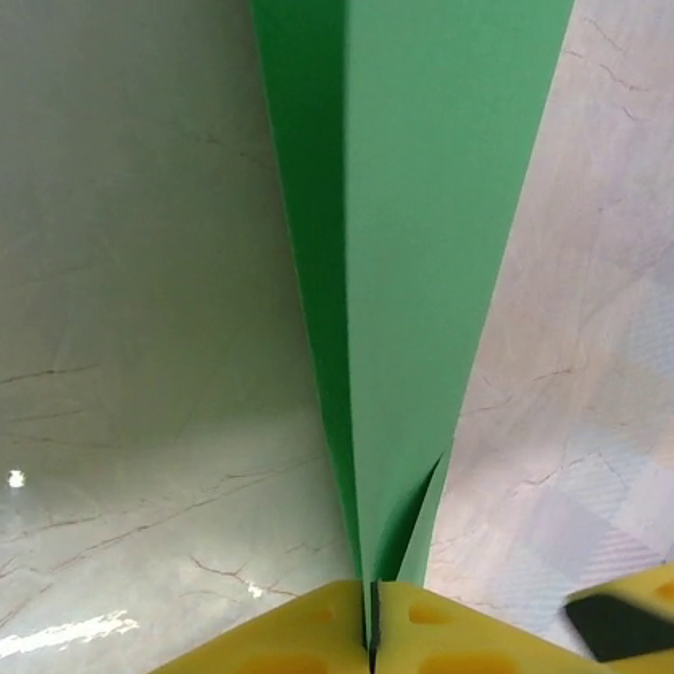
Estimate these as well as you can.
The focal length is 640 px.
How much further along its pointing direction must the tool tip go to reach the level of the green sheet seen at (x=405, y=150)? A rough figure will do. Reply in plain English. 4 cm from the fingertips.
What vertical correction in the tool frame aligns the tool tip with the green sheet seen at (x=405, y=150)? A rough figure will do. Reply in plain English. Roughly 6 cm up.
